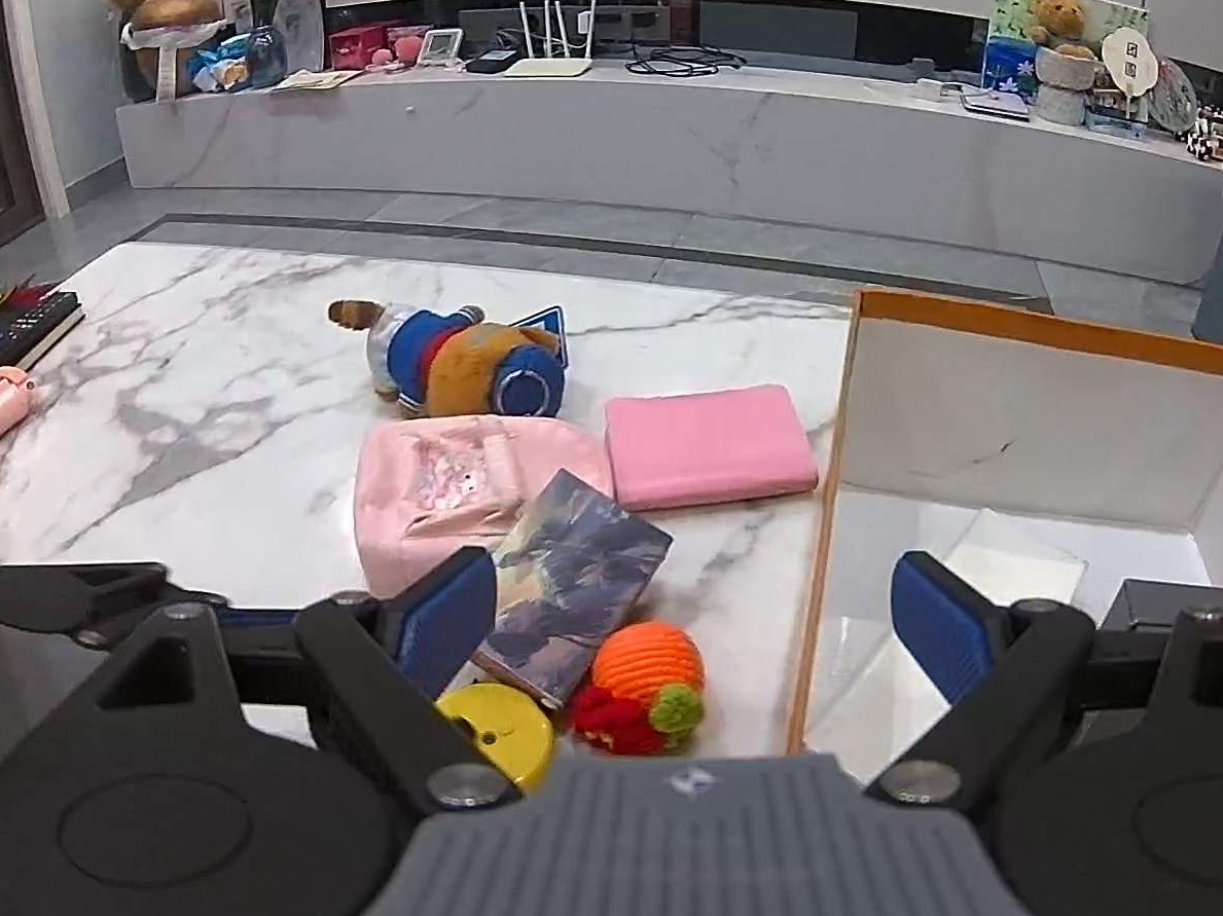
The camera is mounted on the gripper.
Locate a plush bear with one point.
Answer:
[464, 360]
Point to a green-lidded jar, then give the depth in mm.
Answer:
I'd need a view that shows the green-lidded jar, and this one doesn't.
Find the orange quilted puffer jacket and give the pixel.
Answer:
I don't see an orange quilted puffer jacket.
